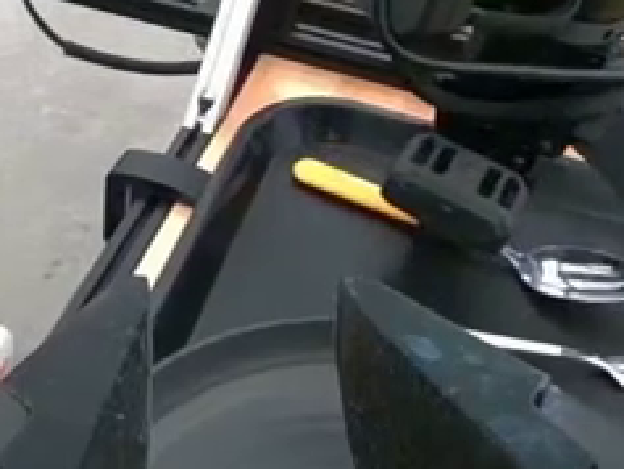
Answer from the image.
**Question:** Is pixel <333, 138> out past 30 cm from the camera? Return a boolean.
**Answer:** True

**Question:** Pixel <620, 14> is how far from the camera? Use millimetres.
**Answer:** 371 mm.

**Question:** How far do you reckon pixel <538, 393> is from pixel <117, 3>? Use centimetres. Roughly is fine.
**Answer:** 58 cm.

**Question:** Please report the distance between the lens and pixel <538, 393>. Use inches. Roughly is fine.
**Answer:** 3 in.

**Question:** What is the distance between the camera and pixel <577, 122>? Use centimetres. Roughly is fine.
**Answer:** 40 cm.

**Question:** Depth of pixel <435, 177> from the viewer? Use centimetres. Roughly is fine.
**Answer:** 37 cm.

